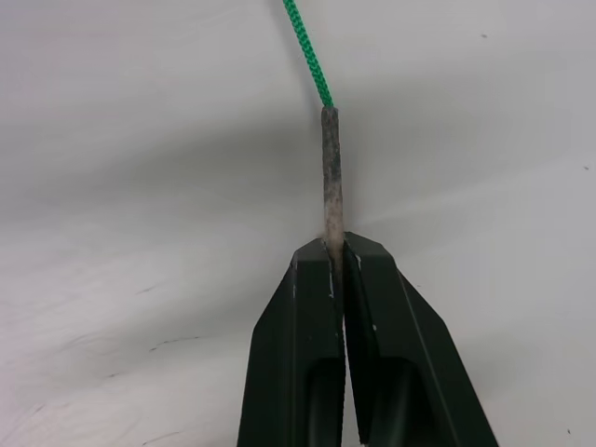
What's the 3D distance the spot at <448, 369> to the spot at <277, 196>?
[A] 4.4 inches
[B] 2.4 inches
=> B
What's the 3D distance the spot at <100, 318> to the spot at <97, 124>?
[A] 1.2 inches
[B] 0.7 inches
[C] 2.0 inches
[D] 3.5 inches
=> C
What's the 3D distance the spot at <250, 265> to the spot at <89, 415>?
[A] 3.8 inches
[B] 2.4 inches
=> B
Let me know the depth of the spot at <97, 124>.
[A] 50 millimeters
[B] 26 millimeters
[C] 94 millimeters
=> C
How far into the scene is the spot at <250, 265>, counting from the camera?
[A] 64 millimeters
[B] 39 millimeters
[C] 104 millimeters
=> C
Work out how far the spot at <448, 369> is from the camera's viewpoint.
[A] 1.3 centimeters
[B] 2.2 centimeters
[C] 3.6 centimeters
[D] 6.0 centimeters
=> D
